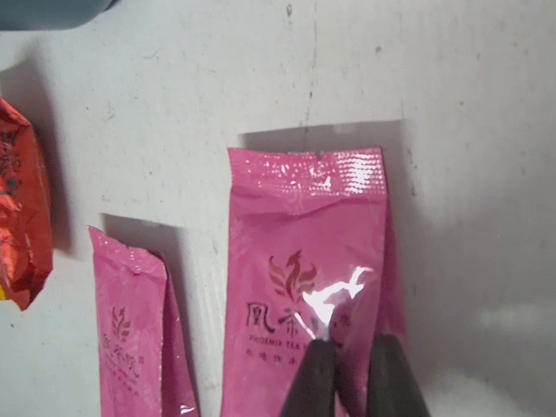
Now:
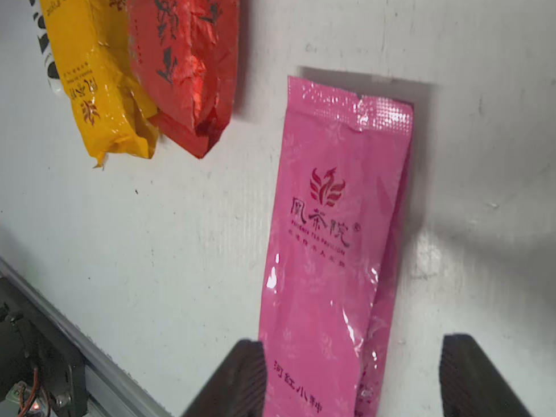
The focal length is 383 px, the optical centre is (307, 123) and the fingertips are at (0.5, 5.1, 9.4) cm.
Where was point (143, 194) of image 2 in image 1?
[17, 328]
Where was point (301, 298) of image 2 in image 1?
out of view
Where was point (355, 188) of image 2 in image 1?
[137, 325]
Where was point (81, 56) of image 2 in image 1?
out of view
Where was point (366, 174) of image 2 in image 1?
[143, 313]
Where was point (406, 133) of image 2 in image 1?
[164, 277]
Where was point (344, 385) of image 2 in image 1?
out of view
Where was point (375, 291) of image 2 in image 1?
[162, 410]
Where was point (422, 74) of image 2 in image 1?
[176, 220]
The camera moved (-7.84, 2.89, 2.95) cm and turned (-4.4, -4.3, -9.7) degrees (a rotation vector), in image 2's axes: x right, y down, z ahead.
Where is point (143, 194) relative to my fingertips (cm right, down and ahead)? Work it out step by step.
In image 1: (17, 328)
Lens distortion: small
With the camera's turn undone = (17, 328) rotated by (4.4, 4.3, 9.7) degrees = (43, 238)
Parallax in x = 43 - 143 = -100 px
Pixels from centre = 43 - 307 = -264 px
Depth = (focal length · move right - pixels from centre · move ahead) / parallax = (383 · (-7.84) - (-264) · 2.95) / (-100) = (-3002.72 - (-778.8)) / (-100) = -2223.92 / (-100) = 22.2 cm
Right of the camera ≈ -9.6 cm
Down from the camera ≈ 3.9 cm
From the fingertips = (right, down, depth) - fingertips = (-9.6, 3.9, 22.2) - (0.5, 5.1, 9.4) = (-10.1, -1.2, 12.8) cm
Would closing now pinch that exact spot? no
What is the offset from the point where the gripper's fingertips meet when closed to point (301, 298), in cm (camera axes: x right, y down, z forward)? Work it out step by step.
In image 1: out of view, so can't triangulate
Estimated depth ≈ 14.1 cm
Right of the camera ≈ -0.2 cm
Down from the camera ≈ 6.0 cm
From the fingertips = (right, down, depth) - fingertips = (-0.2, 6.0, 14.1) - (0.5, 5.1, 9.4) = (-0.7, 0.9, 4.7) cm
Would closing now pinch that exact spot? no
